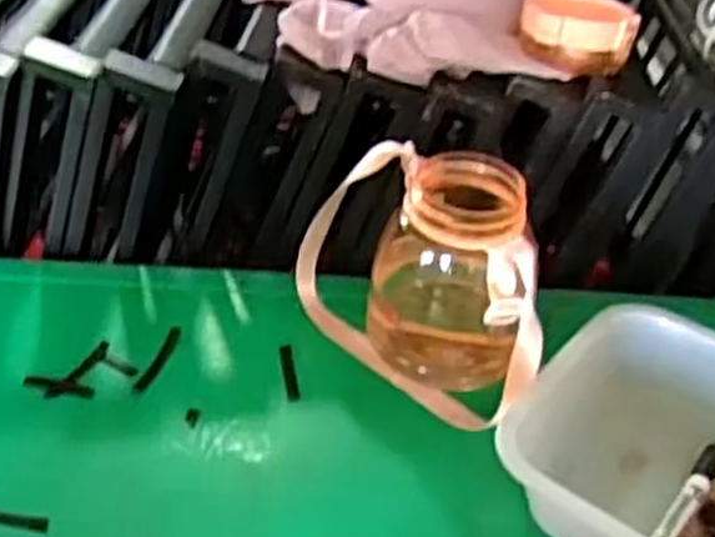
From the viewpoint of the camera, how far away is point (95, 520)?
62.4cm

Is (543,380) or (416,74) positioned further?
(416,74)

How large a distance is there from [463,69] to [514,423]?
0.279 meters

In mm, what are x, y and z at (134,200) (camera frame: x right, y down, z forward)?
(-183, -56, 800)

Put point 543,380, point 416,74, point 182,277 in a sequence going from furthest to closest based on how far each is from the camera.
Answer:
1. point 182,277
2. point 416,74
3. point 543,380

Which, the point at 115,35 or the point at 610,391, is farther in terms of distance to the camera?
the point at 115,35

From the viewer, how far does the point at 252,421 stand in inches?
27.72

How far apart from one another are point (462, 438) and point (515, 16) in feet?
1.148

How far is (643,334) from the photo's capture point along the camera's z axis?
0.706 meters

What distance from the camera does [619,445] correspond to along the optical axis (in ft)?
2.296

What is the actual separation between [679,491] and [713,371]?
0.087 metres

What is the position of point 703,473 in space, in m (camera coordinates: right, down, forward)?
(0.231, 0.137, 0.678)

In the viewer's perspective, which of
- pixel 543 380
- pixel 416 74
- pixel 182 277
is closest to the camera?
pixel 543 380

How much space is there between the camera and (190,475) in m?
0.661

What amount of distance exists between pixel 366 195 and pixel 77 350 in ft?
0.865

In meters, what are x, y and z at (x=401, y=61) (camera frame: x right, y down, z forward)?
(0.033, -0.157, 0.746)

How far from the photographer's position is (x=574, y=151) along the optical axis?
0.774m

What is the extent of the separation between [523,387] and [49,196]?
41.1 cm

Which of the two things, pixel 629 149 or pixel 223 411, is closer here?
pixel 223 411

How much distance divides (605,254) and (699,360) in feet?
0.565

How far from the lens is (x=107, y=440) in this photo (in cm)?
68.1

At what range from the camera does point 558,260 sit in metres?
0.855

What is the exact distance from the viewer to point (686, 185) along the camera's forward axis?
31.76 inches
